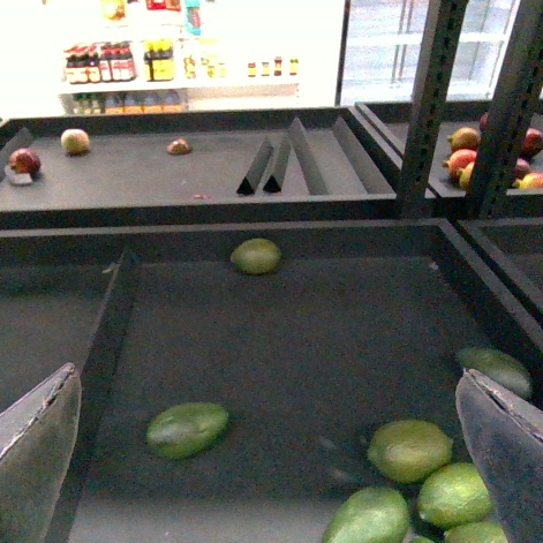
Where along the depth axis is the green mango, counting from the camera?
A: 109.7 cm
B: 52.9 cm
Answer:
B
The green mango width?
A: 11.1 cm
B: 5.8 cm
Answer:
B
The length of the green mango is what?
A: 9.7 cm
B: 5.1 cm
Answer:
A
